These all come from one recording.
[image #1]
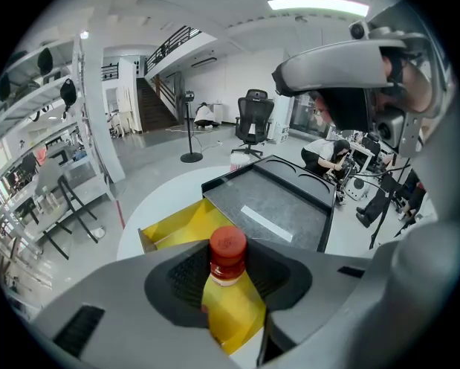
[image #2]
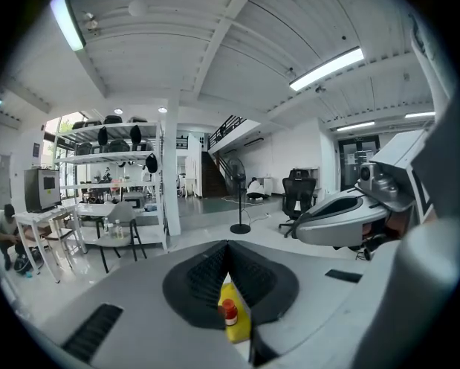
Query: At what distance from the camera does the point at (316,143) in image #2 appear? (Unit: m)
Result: 2.86 meters.
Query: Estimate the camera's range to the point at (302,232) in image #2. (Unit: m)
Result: 0.11 meters.
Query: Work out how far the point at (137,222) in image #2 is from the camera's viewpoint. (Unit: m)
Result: 1.83 meters.
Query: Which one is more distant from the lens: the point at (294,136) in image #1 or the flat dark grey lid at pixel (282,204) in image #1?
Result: The point at (294,136) in image #1.
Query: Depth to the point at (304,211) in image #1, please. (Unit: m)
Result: 0.18 meters.
